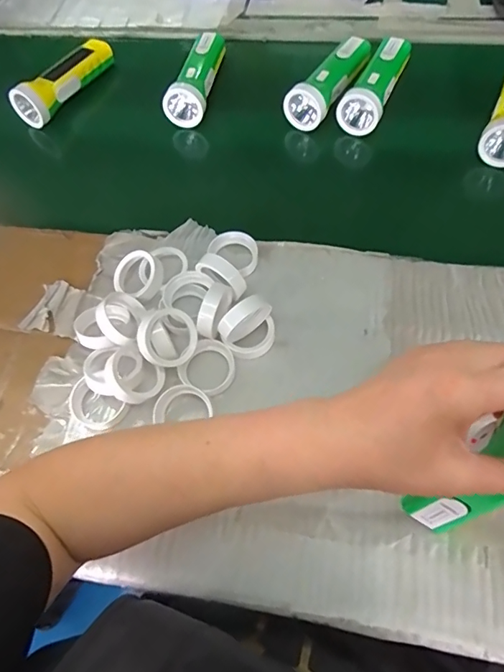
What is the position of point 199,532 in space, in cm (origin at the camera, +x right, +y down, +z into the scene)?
(-4.2, 15.8, 36.9)

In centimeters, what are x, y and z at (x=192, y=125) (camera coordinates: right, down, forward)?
(-8.0, -28.4, 61.9)

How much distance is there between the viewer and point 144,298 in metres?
0.464

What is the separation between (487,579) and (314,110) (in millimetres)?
531

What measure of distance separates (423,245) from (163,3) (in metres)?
0.584

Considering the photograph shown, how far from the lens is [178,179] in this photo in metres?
0.827

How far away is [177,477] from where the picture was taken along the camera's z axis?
0.891 feet

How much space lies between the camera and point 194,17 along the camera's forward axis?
0.734 meters

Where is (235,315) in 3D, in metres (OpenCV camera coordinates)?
(-0.015, -0.018, 0.407)

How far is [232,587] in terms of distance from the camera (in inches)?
13.93

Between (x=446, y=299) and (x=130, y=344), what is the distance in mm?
309

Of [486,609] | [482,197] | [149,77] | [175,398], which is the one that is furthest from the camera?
[149,77]

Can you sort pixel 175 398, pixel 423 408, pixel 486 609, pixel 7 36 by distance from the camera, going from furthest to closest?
pixel 7 36 > pixel 175 398 > pixel 486 609 > pixel 423 408

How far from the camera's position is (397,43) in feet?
2.042

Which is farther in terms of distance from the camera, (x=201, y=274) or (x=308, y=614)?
(x=201, y=274)

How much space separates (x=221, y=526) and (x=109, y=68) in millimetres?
678

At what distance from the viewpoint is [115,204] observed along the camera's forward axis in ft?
2.654

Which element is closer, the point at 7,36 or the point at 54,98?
the point at 54,98

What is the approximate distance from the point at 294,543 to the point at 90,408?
21.8cm

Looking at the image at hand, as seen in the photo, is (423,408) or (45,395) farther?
(45,395)

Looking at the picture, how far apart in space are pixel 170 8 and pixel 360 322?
25.56 inches

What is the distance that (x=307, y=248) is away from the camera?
1.634 feet

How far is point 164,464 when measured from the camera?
0.274 m
